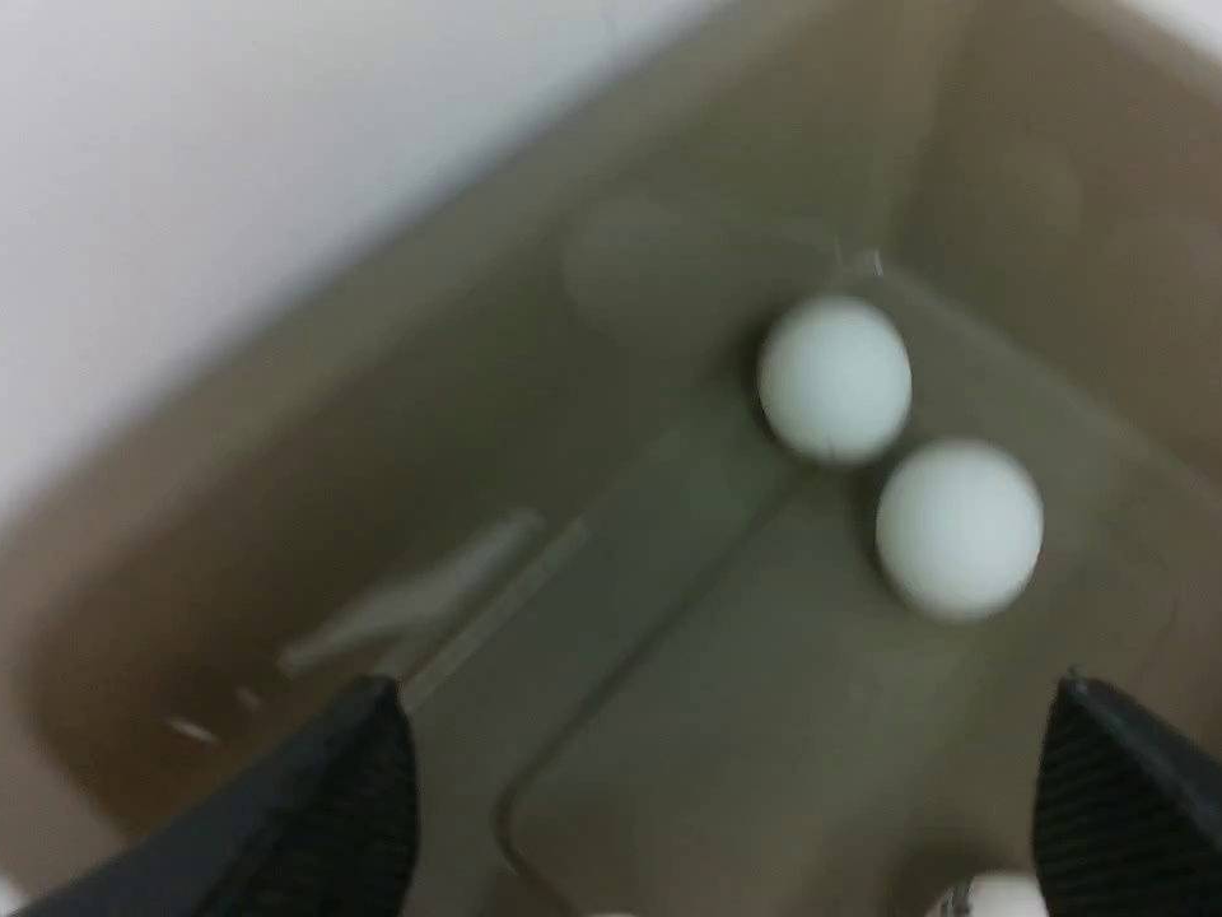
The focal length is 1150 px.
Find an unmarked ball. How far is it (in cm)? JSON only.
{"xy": [833, 371], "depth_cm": 29.2}
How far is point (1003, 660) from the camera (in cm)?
29.4
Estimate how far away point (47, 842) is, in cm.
14.5
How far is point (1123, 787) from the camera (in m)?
0.098
